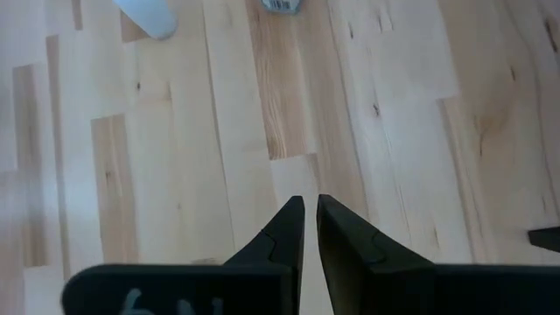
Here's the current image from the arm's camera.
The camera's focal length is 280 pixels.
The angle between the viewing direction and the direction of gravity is 9°.
